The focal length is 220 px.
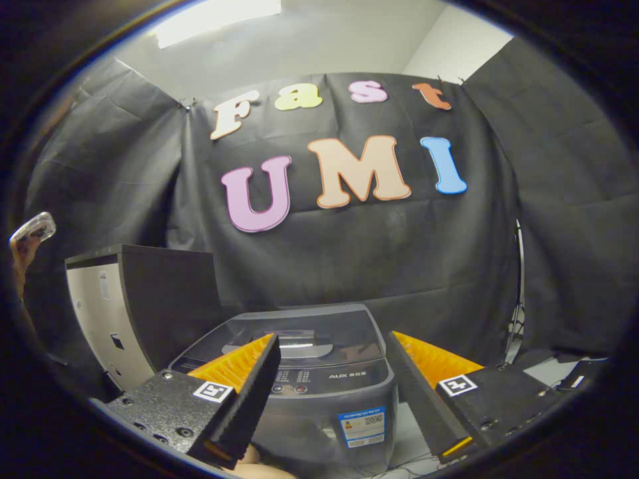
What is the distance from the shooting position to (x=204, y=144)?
88.2cm

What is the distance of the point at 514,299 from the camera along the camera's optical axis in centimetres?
66.3

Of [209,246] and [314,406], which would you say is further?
[209,246]

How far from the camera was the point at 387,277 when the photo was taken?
714 mm

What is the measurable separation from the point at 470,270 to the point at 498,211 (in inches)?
12.97

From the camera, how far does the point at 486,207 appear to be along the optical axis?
2.236 ft

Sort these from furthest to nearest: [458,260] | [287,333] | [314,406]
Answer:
[458,260] → [287,333] → [314,406]

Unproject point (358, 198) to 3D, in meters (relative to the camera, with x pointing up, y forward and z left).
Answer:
(0.162, 0.730, -0.132)

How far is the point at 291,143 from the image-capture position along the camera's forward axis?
788 millimetres

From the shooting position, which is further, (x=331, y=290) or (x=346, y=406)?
(x=331, y=290)

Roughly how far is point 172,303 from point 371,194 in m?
0.685

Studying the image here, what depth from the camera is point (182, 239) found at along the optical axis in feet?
2.697

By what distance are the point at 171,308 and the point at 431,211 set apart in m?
0.837

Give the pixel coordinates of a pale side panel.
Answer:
[100,311]

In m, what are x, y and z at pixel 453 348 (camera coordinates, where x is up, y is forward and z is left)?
(-0.513, 0.664, -0.547)

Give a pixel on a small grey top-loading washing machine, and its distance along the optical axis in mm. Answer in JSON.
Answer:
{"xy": [323, 380], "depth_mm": 253}

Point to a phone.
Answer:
(29,233)

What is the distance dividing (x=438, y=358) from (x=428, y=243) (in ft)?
2.298

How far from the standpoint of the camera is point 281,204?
30.09 inches

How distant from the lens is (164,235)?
0.819 meters

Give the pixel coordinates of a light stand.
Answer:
(516,313)
